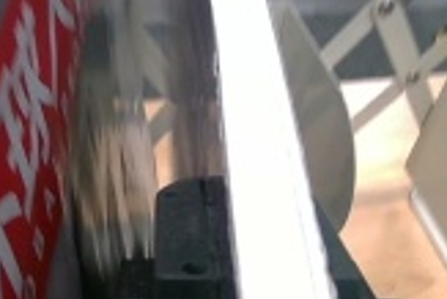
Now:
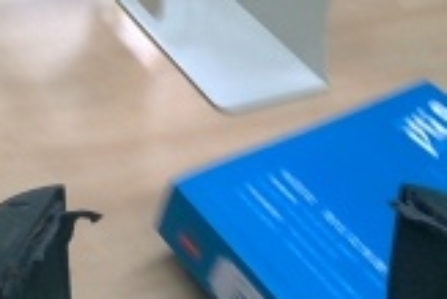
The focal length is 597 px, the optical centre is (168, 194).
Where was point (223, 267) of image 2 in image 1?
out of view
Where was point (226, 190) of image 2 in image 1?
out of view
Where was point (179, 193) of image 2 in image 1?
out of view
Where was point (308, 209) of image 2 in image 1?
out of view
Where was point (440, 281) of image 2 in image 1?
on the gripper
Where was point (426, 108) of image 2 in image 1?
out of view
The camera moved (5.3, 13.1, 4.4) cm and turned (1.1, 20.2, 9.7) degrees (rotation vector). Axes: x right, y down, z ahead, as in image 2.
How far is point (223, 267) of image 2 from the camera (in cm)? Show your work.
Same point in image 1: out of view, so can't triangulate
Depth by eye ~ 21.6 cm
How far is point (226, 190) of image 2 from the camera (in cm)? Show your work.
Same point in image 1: out of view, so can't triangulate
Depth by eye ~ 22.9 cm
